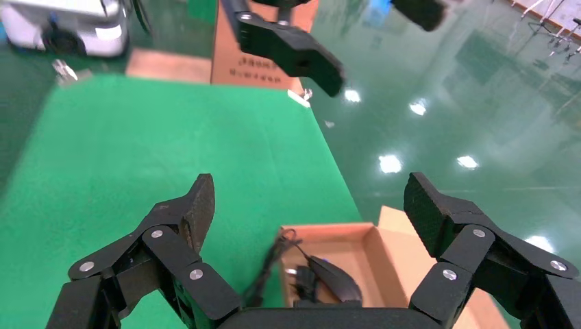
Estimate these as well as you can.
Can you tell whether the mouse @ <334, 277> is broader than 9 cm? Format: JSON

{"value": false}

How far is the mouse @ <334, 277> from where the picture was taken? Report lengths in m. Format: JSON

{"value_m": 0.466}

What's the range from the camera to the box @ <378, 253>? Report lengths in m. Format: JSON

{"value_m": 0.529}

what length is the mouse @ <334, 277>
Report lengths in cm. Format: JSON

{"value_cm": 9.3}

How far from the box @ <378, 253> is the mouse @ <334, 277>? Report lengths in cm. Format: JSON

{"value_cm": 11.0}

